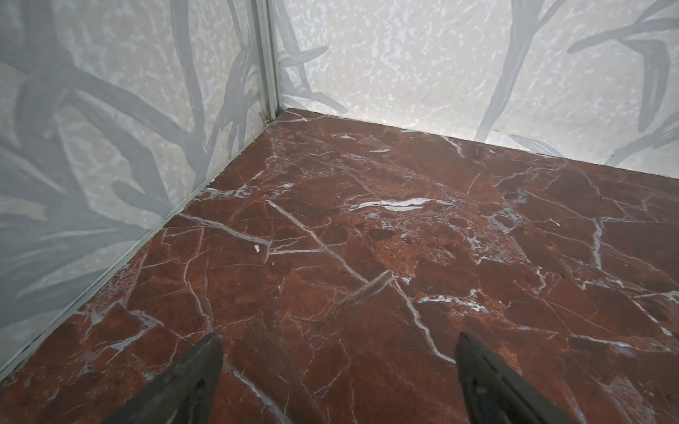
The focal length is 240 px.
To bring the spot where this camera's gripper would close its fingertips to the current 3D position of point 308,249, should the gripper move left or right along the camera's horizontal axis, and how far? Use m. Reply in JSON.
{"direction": "left", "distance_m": 0.028}

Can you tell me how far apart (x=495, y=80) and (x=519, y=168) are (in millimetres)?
135

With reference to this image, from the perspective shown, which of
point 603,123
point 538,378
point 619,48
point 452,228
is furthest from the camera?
point 603,123

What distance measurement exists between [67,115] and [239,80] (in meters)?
0.236

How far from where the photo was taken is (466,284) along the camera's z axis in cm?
20.9

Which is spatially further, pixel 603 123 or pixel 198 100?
pixel 603 123

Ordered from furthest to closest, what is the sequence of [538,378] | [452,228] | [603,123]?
[603,123] > [452,228] > [538,378]

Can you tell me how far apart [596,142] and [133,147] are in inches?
25.45

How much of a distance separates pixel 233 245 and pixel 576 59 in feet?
1.632

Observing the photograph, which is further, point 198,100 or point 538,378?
point 198,100

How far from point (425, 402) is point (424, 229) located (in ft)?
0.469

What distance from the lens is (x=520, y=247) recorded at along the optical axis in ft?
0.791

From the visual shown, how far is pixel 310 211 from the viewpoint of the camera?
0.853 feet

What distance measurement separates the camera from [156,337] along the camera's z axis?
0.167m

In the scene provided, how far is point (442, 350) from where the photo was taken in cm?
17.2

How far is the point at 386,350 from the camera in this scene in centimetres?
16.9

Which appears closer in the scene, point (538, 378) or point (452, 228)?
point (538, 378)

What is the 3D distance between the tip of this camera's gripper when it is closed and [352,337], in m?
0.088

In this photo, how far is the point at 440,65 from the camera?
376 millimetres

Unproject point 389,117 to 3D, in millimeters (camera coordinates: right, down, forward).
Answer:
(95, -162, 443)

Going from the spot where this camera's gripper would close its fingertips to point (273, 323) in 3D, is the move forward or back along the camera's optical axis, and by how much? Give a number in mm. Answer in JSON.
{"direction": "forward", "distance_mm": 84}

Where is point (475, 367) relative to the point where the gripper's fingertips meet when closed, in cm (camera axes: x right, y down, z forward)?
(4.7, -0.1, -1.4)

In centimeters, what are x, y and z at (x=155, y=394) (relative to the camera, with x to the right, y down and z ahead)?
(-5.0, 4.7, 6.5)

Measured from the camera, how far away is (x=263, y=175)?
11.81 inches

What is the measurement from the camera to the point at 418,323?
7.23 inches

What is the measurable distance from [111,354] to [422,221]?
0.274 metres

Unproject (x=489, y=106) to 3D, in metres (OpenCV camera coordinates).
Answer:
(0.249, -0.159, 0.392)
